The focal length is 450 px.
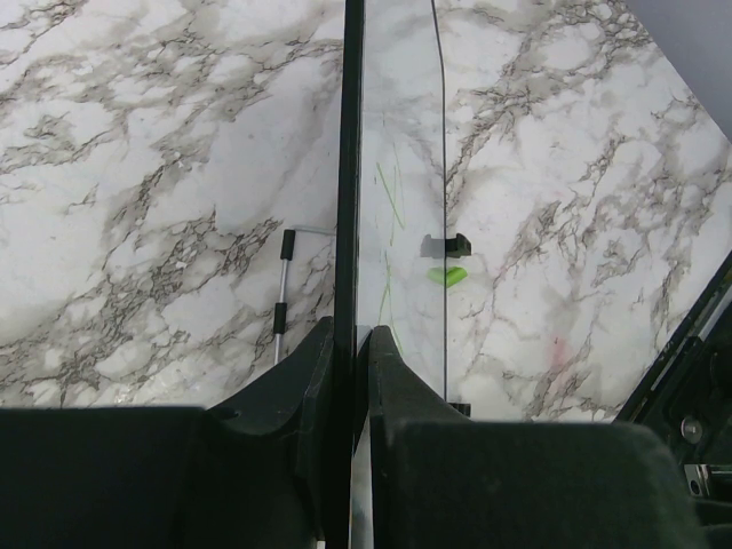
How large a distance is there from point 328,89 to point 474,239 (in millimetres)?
205

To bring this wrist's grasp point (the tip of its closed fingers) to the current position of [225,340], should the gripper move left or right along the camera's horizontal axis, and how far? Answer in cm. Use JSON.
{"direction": "left", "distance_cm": 11.0}

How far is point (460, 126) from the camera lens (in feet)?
1.546

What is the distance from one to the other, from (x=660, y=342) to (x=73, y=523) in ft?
1.960

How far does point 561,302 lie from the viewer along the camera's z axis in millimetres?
474

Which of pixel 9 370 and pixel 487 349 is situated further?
pixel 487 349

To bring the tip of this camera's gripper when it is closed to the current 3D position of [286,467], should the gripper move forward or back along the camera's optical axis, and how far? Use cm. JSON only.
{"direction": "back", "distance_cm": 8.3}

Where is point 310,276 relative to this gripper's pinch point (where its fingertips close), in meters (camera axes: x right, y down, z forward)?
(-0.045, -0.022, 0.246)

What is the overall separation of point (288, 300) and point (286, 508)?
1.061 ft

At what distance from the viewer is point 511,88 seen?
50.1 centimetres

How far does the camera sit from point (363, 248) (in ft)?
0.423

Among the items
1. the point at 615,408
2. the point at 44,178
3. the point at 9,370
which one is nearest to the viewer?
the point at 9,370

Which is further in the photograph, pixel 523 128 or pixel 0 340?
pixel 523 128

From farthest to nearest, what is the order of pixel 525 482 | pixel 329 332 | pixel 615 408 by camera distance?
pixel 615 408 → pixel 329 332 → pixel 525 482

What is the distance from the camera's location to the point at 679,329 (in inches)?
20.51

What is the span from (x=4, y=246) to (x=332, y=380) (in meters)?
0.342

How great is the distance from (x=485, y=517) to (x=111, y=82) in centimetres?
44.6

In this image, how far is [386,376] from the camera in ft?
0.319

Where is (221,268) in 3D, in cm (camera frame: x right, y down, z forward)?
(-12.3, -1.0, 37.3)

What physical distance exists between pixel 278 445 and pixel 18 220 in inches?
14.85

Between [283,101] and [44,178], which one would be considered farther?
[283,101]

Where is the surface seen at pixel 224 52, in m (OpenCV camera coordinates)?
(-0.132, -0.208, 0.405)

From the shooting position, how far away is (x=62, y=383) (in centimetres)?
32.6

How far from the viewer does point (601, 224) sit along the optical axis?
0.509m

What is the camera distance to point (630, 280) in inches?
20.05

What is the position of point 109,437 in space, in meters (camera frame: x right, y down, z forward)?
(-0.020, 0.012, 0.033)

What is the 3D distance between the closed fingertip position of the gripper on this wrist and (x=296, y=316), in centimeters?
24.3
